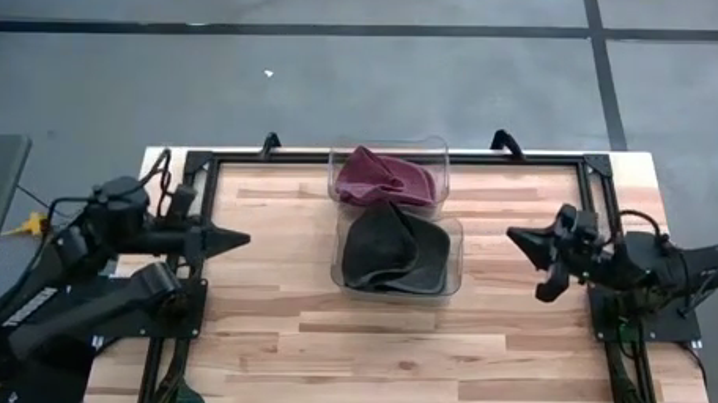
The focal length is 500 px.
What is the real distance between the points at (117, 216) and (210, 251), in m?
0.15
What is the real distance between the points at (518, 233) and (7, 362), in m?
0.83
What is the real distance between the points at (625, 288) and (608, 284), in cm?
2.6
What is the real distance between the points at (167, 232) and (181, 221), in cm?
2.7
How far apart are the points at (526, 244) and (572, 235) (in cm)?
7.3
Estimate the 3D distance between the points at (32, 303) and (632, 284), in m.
0.91
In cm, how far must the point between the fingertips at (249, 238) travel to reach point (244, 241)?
1.2
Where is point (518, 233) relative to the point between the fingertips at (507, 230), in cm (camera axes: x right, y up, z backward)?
1.5, -0.5, 1.2
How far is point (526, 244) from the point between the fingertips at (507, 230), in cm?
3.8
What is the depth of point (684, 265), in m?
0.78
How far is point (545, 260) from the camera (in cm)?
79.2
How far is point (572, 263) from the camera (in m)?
0.79
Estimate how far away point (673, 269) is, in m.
0.78
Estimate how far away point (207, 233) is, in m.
0.78
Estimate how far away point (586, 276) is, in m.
0.79
